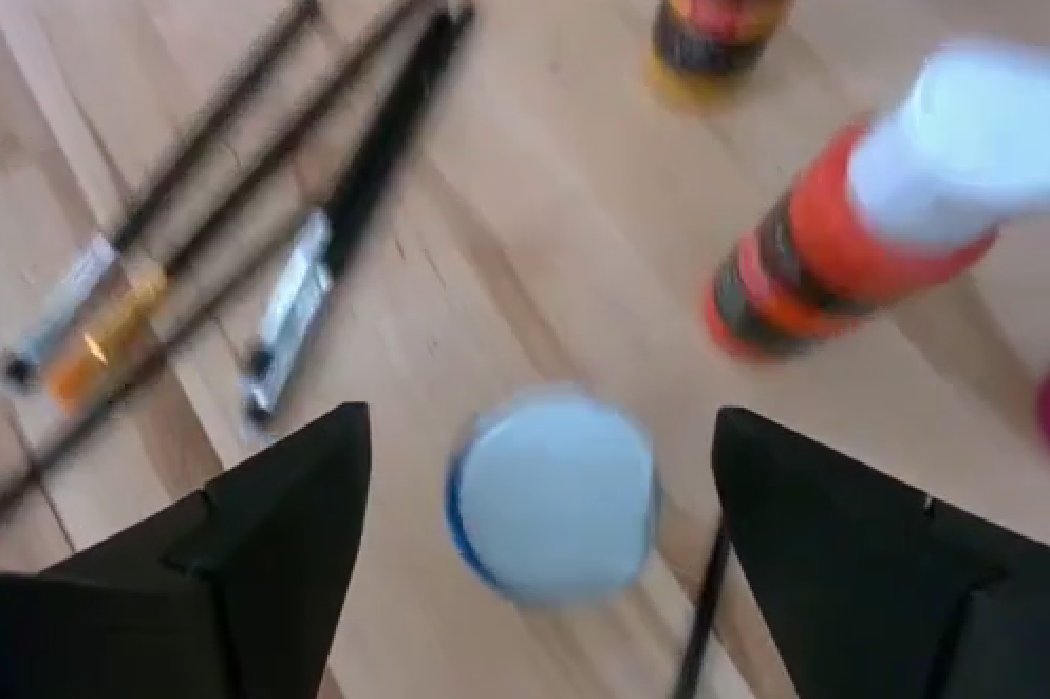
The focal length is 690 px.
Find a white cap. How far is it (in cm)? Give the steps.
Pixel: (975, 155)
Edges: (909, 95), (1046, 208)
Span in the image = sqrt((1046 - 909)^2 + (208 - 95)^2) = 178 px
Real span: about 2.6 cm
Depth = focal length * real span / span in the image = 690 * 2.6 / 178 = 10.1 cm
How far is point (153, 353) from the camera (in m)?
0.200
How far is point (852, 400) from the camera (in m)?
0.193
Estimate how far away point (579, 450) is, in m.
0.094
